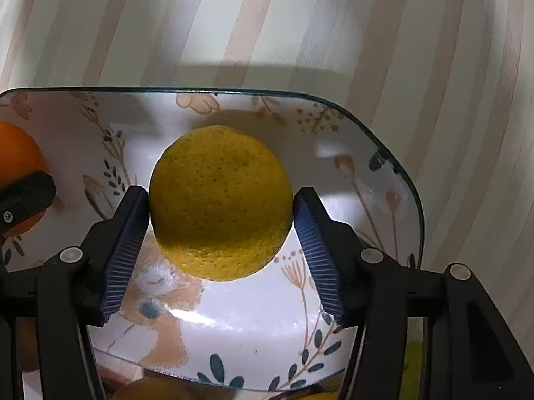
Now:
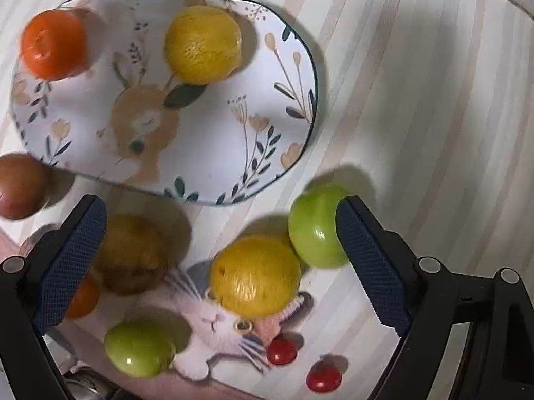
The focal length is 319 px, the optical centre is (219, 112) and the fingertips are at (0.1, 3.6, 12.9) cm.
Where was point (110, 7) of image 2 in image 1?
[58, 106]
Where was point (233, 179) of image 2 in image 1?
[289, 357]
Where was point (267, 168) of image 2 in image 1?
[336, 347]
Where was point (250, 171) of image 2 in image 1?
[312, 348]
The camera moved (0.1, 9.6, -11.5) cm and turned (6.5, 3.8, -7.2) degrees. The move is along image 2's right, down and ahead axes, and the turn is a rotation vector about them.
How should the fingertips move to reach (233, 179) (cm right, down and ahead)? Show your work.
Match in image 1: (289, 357)
Lens distortion: too large to triangulate
Depth ≈ 22.8 cm
Right of the camera = (x − centre x) × depth ÷ focal length = (233 − 219) × 22.8 ÷ 319 = 1.0 cm
Down from the camera = (y − centre y) × depth ÷ focal length = (179 − 112) × 22.8 ÷ 319 = 4.8 cm
Offset = (right, down, depth) − fingertips = (1.0, 4.8, 22.8) − (0.1, 3.6, 12.9) = (0.9, 1.2, 9.9) cm
Between the fingers? no
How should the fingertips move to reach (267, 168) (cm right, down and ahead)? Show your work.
Match in image 1: (336, 347)
Lens distortion: too large to triangulate
Depth ≈ 22.1 cm
Right of the camera = (x − centre x) × depth ÷ focal length = (267 − 219) × 22.1 ÷ 319 = 3.3 cm
Down from the camera = (y − centre y) × depth ÷ focal length = (168 − 112) × 22.1 ÷ 319 = 3.9 cm
Offset = (right, down, depth) − fingertips = (3.3, 3.9, 22.1) − (0.1, 3.6, 12.9) = (3.2, 0.3, 9.2) cm
Between the fingers? no
